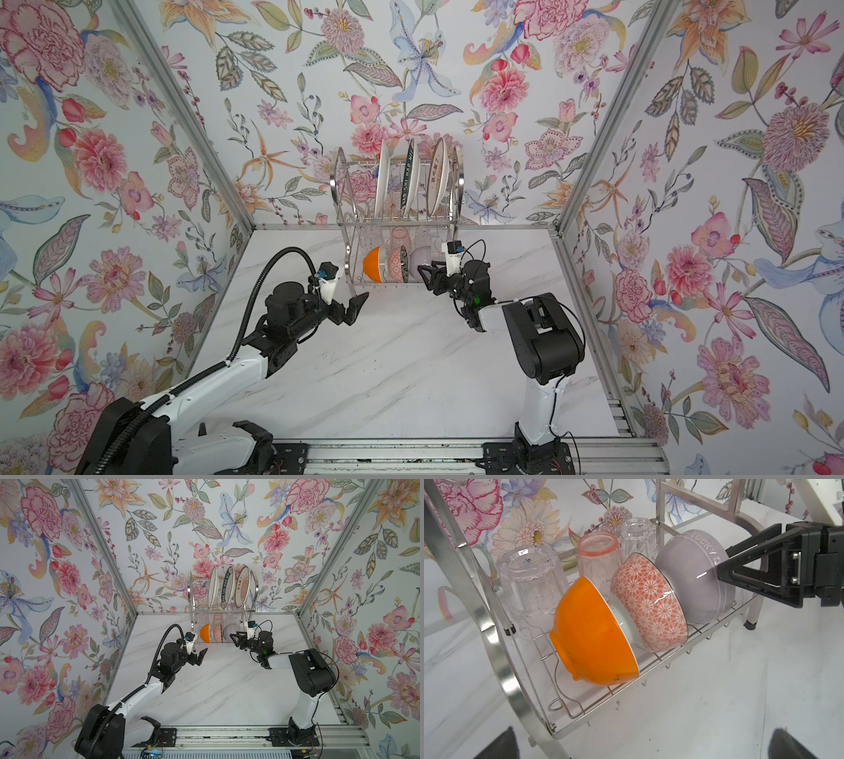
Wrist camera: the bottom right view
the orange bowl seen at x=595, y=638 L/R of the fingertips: left
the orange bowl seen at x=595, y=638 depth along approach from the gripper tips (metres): 0.136
